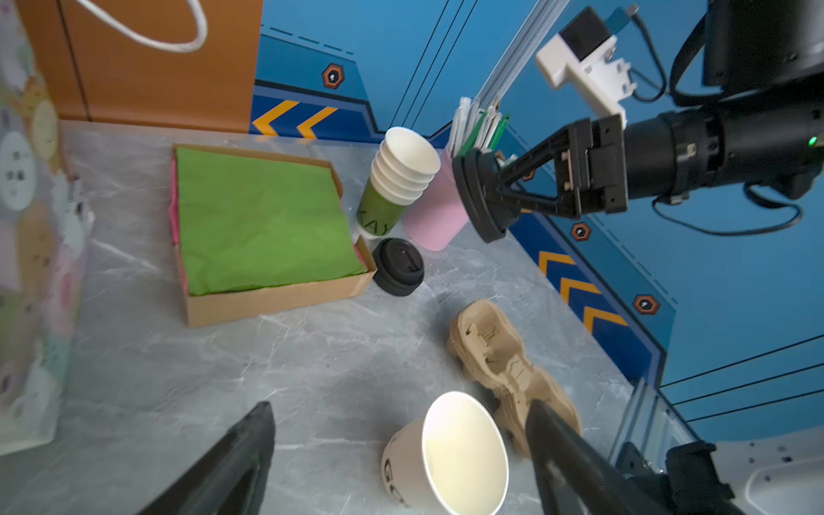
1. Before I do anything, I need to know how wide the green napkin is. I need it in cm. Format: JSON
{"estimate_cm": 19.4}
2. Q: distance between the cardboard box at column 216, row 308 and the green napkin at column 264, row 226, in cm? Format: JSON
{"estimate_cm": 10.5}
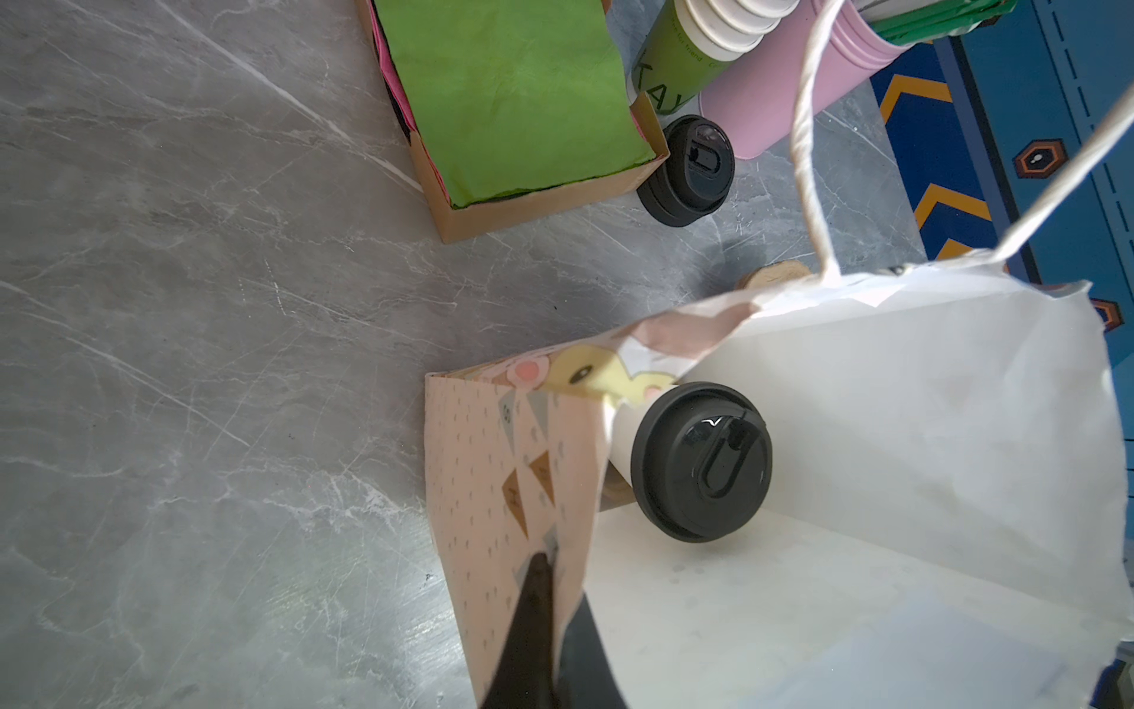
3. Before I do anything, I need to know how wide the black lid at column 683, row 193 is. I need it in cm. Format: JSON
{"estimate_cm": 6.7}
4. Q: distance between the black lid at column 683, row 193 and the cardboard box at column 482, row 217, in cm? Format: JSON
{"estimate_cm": 19.5}
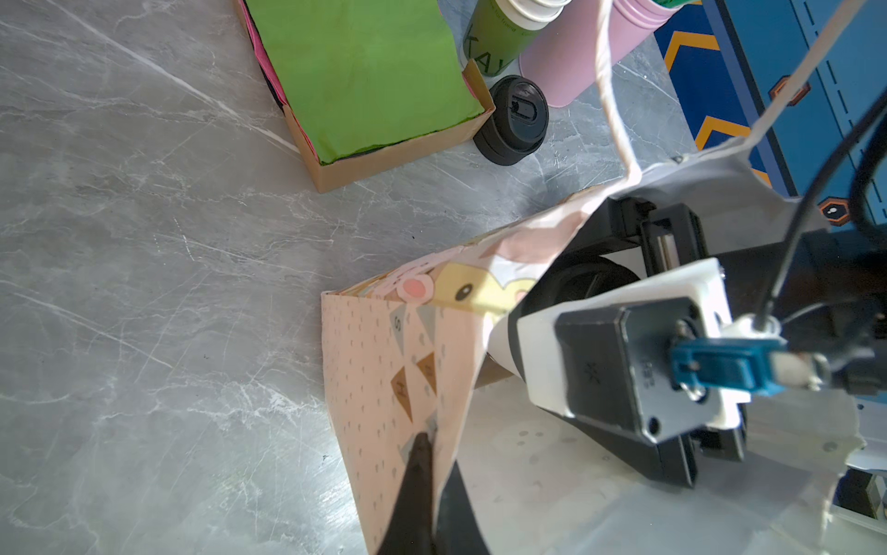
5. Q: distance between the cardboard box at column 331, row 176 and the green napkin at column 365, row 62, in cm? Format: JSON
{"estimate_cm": 11.6}
